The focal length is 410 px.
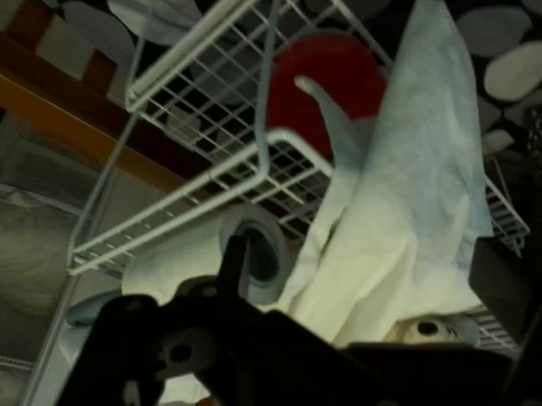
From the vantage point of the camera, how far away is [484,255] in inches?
5.88

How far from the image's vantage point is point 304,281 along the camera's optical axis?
23.8 centimetres

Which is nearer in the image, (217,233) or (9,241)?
(217,233)

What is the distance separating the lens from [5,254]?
1.318 meters

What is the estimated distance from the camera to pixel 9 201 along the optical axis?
134.9 centimetres

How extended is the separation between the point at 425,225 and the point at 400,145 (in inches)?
1.81

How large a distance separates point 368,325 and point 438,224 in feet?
0.234

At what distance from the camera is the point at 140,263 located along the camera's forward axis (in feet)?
0.857

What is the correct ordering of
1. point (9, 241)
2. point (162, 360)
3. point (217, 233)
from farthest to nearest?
point (9, 241) > point (217, 233) > point (162, 360)

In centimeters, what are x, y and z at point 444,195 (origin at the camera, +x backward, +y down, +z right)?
(-23.4, -0.4, 9.9)

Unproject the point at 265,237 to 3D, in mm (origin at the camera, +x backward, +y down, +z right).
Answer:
(-243, 20, -3)

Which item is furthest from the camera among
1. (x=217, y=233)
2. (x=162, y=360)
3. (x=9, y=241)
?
(x=9, y=241)

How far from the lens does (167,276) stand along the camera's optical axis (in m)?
0.243

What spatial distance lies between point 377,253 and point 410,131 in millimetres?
70

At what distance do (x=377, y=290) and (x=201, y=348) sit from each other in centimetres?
14.4

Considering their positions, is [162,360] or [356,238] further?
[356,238]

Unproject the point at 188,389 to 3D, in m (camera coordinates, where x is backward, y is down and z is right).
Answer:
(-0.333, 0.150, -0.066)

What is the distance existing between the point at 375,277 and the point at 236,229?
0.081 m

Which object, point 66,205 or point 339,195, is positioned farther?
point 66,205

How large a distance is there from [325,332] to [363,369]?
182 millimetres

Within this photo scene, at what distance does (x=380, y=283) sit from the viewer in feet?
0.764

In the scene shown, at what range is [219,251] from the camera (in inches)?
8.58

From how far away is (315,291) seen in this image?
0.240 m
